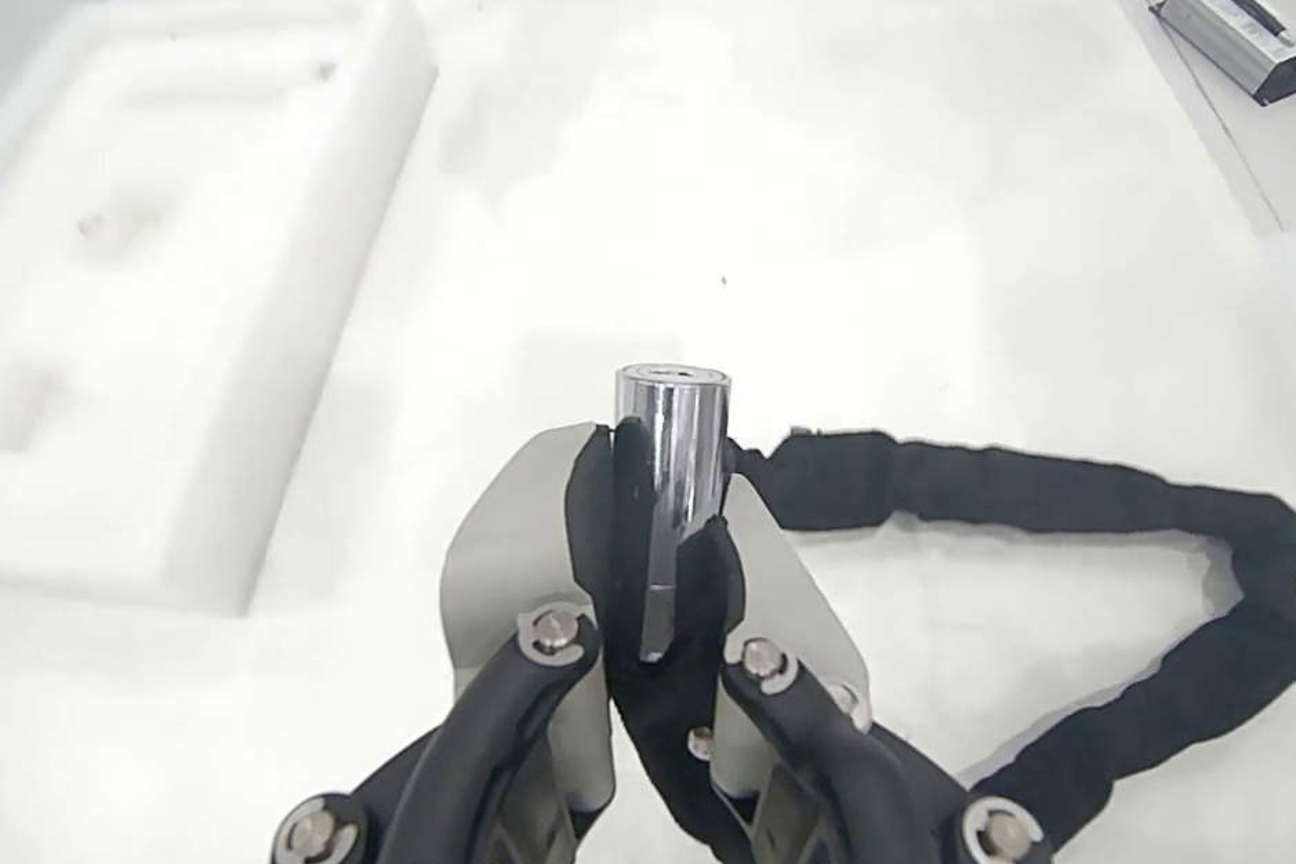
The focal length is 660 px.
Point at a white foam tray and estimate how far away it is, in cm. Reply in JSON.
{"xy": [77, 389], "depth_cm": 24.4}
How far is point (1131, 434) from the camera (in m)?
0.241
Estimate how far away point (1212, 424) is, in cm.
24.0
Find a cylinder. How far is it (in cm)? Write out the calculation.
Position in the image: (672, 460)
Endpoints: (668, 645), (672, 365)
Size in the image = √((672 − 668)² + (645 − 365)²) = 280 px
Real size ≈ 4.8 cm
Distance = focal length × real size ÷ size in the image = 660 × 4.8 ÷ 280 = 11.3 cm
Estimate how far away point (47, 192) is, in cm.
28.8
